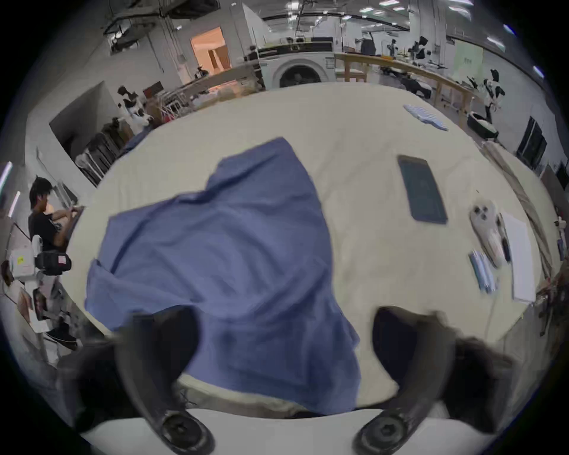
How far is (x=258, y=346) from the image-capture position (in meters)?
0.17

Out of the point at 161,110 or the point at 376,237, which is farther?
the point at 161,110

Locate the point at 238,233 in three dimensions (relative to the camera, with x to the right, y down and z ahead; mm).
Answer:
(-72, 10, 258)

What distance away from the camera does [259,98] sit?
0.66m

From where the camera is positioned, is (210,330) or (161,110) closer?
(210,330)

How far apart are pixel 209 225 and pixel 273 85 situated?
142.1 cm

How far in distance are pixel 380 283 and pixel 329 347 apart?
10.2cm

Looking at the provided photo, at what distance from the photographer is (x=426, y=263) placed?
0.18m

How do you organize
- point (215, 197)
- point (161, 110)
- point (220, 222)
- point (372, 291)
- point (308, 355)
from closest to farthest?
point (308, 355) → point (372, 291) → point (220, 222) → point (215, 197) → point (161, 110)

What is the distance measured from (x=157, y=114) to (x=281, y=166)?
490.2cm

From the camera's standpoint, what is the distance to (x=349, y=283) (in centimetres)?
19.9

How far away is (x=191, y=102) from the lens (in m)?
1.32

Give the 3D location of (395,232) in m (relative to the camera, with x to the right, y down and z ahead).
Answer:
(0.167, 0.008, 0.218)

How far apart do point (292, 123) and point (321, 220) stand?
340mm

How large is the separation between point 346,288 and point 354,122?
44.2cm

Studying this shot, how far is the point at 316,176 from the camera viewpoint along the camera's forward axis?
0.30m

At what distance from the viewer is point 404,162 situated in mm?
286

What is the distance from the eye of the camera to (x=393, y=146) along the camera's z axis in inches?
12.50

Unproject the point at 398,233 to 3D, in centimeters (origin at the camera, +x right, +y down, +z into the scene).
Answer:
(17.1, 0.9, 21.6)

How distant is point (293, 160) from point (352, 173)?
12.3cm

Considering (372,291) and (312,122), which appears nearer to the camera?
(372,291)

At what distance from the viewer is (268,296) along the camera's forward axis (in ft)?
0.66

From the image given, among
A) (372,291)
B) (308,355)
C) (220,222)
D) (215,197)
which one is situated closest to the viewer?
(308,355)
